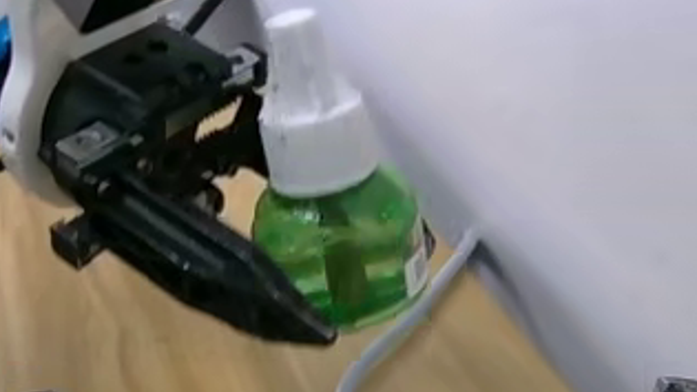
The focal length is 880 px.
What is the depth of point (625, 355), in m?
0.380
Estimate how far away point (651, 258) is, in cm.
34.0
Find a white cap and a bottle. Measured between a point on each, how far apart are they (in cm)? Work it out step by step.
White cap: pixel (317, 127), depth ≈ 20.3 cm
Bottle: pixel (337, 224), depth ≈ 21.3 cm
Offset in the image plane ≈ 2.2 cm
Depth offset = 21.3 - 20.3 = 1.0 cm
Total distance = √(offset in the image plane² + depth offset²) = √(2.2² + 1.0²) = 2.4 cm
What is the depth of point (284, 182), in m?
0.210
